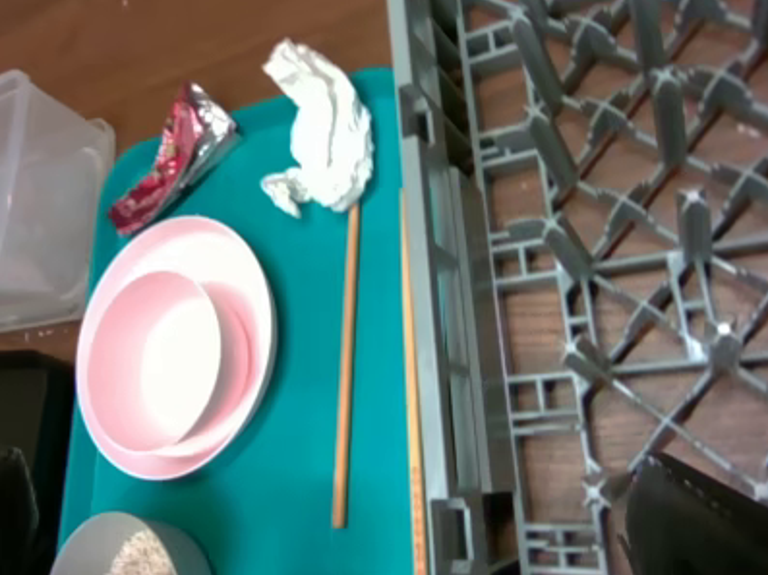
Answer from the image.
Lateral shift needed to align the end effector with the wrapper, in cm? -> 12.4 left
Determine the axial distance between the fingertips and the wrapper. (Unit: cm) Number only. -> 41.7
